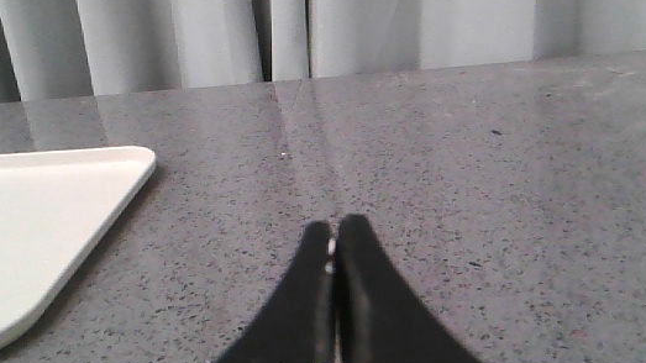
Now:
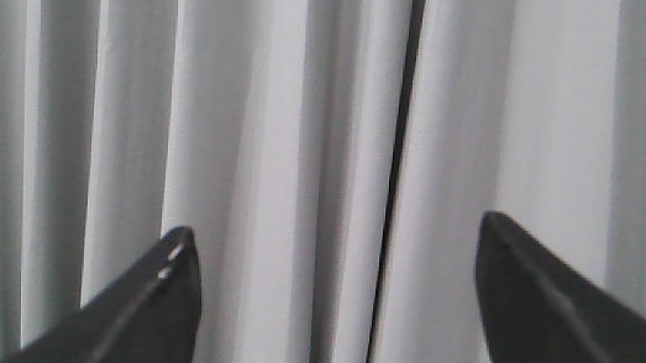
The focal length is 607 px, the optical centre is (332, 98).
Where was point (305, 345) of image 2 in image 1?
out of view
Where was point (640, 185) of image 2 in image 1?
out of view
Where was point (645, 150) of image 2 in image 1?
out of view
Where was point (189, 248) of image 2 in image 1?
on the gripper
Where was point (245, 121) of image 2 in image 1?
out of view
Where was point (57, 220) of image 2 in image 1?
out of view
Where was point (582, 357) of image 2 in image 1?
on the gripper
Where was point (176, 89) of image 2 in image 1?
out of view
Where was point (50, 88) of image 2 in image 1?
out of view
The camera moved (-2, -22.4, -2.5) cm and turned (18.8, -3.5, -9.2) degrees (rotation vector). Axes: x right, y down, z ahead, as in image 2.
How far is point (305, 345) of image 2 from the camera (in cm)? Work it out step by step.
Same point in image 1: out of view, so can't triangulate
Depth ≈ 66.1 cm
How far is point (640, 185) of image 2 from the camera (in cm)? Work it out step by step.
Same point in image 1: out of view, so can't triangulate
Depth ≈ 64.3 cm
